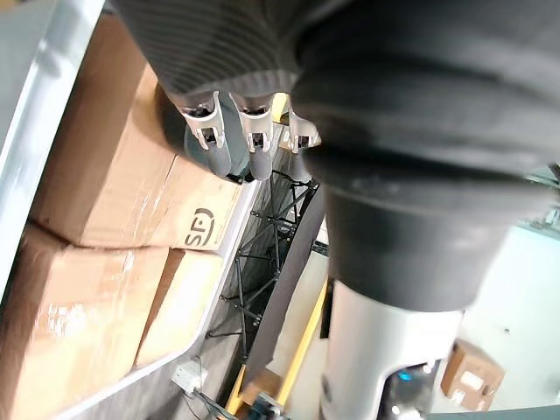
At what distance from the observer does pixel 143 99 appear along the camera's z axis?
29.6 centimetres

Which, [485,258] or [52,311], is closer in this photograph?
[485,258]

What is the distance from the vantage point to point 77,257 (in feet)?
0.980

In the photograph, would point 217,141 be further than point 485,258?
Yes

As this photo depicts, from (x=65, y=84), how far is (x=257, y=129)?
0.213 metres

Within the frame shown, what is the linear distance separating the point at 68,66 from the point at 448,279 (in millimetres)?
329

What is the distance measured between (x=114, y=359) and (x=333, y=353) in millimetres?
464

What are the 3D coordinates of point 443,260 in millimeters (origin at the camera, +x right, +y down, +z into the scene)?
(33, 9, 56)

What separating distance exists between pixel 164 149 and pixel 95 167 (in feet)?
0.270

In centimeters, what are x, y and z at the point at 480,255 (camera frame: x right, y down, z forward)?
(4.3, 0.8, 5.9)

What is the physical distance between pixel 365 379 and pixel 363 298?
3.4 cm

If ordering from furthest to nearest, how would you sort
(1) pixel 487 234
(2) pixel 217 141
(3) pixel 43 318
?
(3) pixel 43 318
(2) pixel 217 141
(1) pixel 487 234

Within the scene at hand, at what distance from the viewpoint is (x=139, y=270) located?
392 millimetres

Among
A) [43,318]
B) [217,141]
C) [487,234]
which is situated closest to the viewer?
[487,234]

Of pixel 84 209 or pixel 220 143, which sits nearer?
pixel 220 143

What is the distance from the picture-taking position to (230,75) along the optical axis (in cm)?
8.5

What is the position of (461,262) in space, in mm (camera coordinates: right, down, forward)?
(37, 10, 57)

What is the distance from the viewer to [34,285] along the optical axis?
28.3cm

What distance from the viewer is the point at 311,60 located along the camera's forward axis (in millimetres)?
60

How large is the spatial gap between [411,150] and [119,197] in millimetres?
345

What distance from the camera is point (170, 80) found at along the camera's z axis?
0.096m

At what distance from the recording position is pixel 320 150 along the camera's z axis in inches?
2.65

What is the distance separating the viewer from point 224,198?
528 millimetres
